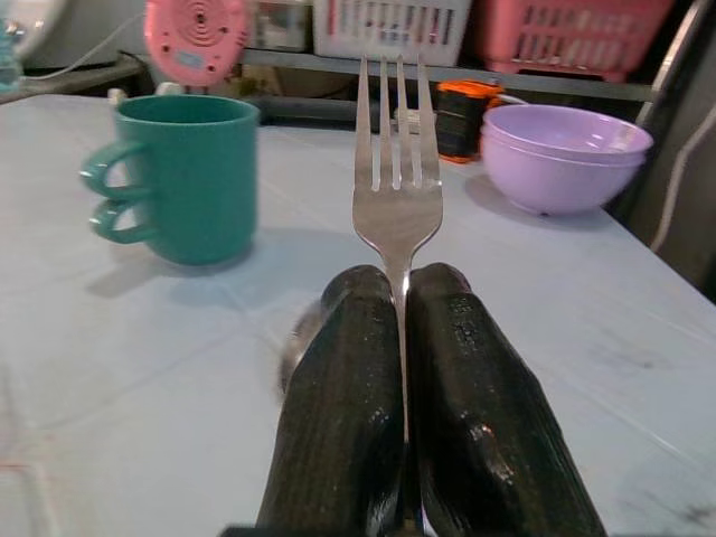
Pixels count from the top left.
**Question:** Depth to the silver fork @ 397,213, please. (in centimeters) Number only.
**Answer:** 11.6

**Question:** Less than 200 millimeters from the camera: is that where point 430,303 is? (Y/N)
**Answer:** Y

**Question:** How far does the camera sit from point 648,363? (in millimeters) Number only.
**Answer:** 242

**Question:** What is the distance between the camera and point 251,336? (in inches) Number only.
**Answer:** 9.0

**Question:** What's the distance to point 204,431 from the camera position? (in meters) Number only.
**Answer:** 0.177

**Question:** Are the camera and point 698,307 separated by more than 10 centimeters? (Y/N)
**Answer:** Y

